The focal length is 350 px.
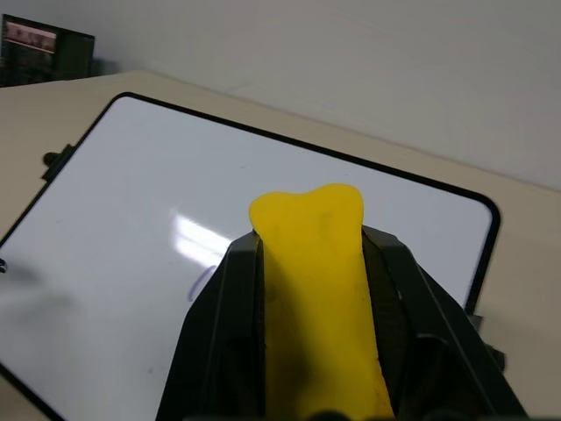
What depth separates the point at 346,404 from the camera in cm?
7.5

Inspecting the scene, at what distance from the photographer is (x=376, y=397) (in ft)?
0.246

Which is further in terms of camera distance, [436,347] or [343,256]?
[343,256]

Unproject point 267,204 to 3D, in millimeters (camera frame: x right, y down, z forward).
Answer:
(-2, -2, 103)

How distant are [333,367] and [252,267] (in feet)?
0.098

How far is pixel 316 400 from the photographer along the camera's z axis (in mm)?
76

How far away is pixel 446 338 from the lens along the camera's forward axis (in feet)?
0.197

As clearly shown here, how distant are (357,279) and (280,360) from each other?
27 mm

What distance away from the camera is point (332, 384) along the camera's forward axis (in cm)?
7.7

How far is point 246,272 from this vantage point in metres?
0.074

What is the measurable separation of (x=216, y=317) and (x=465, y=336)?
45 mm

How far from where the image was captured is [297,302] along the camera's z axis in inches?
3.34

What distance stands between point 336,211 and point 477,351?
0.048m

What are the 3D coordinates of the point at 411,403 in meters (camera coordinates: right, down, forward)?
(0.026, 0.037, 0.065)

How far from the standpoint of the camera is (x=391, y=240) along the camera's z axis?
0.089m

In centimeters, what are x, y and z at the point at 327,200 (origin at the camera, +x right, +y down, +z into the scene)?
(1.5, -0.3, 10.1)

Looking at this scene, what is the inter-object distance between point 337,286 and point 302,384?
0.024m

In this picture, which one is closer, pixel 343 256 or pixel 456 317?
pixel 456 317

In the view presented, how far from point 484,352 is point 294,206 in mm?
57

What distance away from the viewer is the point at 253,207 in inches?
4.10

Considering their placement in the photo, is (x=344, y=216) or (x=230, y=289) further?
(x=344, y=216)
